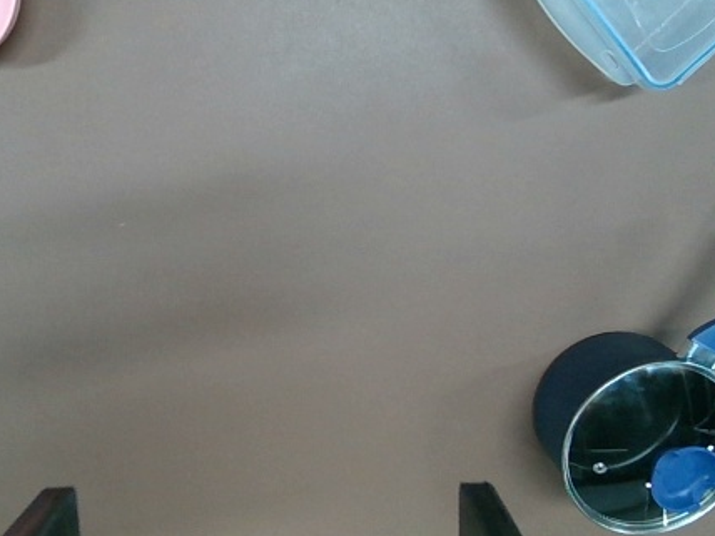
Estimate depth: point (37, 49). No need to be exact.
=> 520 mm.
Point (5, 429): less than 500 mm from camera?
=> No.
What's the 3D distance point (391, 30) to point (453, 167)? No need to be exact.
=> 131 mm.
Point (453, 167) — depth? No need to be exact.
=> 587 mm.
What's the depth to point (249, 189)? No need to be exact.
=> 571 mm.
